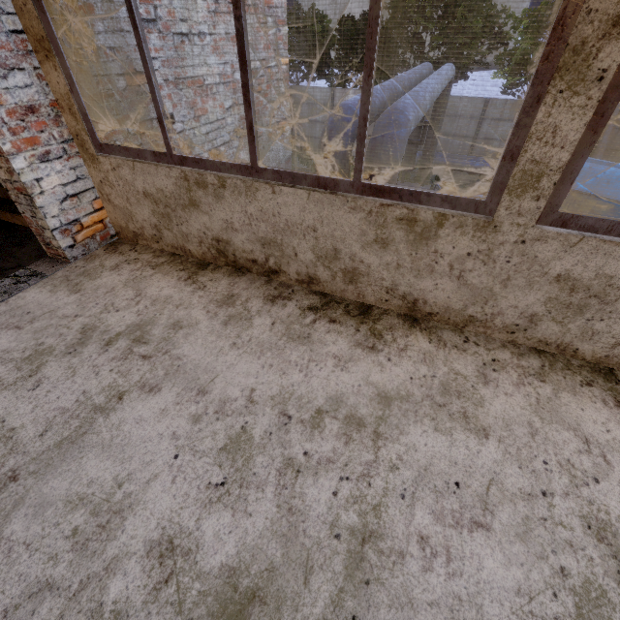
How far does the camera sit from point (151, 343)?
2.09m

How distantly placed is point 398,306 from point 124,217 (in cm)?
262

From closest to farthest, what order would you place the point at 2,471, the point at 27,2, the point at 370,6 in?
the point at 370,6
the point at 2,471
the point at 27,2

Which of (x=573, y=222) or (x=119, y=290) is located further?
(x=119, y=290)

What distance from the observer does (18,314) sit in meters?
2.30

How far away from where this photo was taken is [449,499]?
1.40 m

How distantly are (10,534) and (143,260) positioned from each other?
211cm

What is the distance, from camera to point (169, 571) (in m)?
1.21

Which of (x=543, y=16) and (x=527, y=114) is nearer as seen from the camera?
(x=527, y=114)

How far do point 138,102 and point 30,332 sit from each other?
7.62 ft

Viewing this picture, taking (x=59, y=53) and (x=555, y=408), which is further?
(x=59, y=53)

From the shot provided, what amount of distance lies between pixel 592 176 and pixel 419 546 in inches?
592

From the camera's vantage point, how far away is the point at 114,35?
264 cm

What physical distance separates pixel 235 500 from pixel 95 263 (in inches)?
97.9

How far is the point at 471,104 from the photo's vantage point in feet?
55.1

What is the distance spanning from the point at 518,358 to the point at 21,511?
9.03ft

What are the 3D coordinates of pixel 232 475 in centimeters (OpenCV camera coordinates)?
(-37, 79, 147)

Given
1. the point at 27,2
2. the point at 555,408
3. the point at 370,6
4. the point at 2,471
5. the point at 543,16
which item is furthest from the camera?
the point at 543,16

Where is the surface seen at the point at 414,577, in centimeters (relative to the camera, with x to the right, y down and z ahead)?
(40, 104, 120)

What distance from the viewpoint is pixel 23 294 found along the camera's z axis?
8.10 feet

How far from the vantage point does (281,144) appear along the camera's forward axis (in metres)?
5.66

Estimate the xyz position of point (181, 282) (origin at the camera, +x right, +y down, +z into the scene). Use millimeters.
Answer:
(-1078, -232, 2604)

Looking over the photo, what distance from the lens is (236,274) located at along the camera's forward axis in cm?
269
